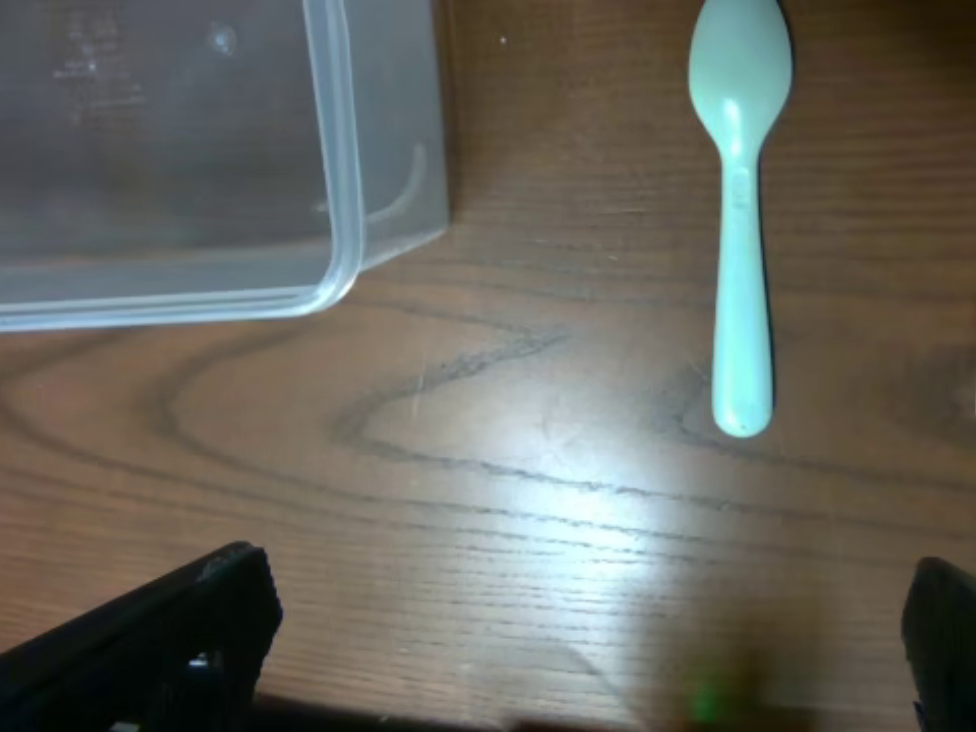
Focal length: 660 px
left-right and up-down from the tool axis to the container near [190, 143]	0.159 metres to the left and 0.042 metres up
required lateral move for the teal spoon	right
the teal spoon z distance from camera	0.213 metres
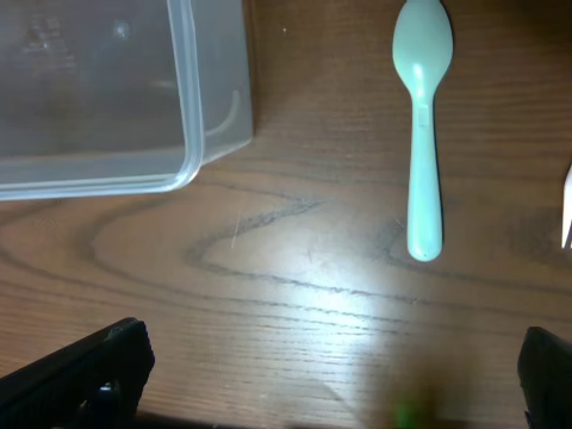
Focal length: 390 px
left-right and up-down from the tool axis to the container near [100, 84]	0.160 metres to the left and 0.042 metres up
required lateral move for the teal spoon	right
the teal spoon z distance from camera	0.215 metres
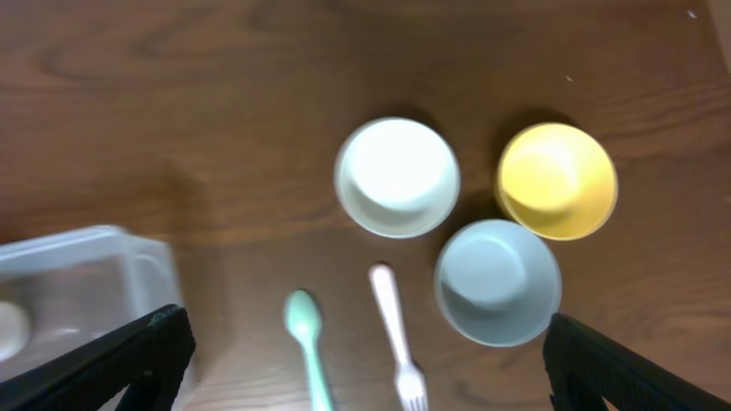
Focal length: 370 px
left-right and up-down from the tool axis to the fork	0.047 metres to the right and 0.249 metres down
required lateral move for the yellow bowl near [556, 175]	right
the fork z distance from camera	0.378 metres
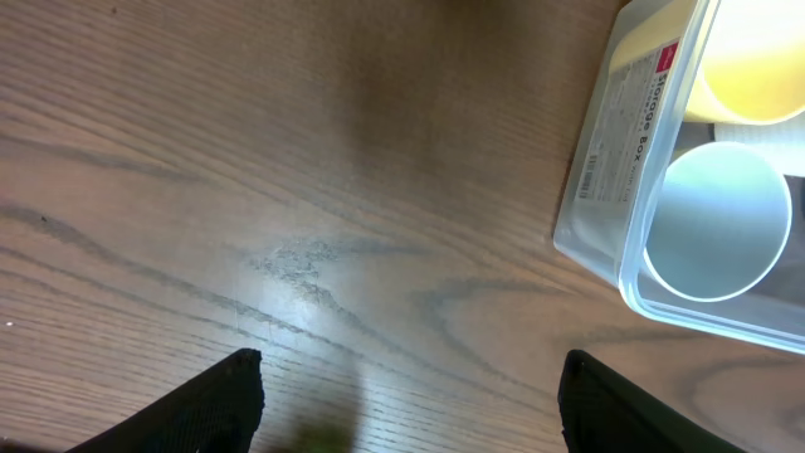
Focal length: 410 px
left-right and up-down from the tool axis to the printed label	0.111 metres to the right and 0.027 metres up
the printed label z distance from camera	0.205 metres
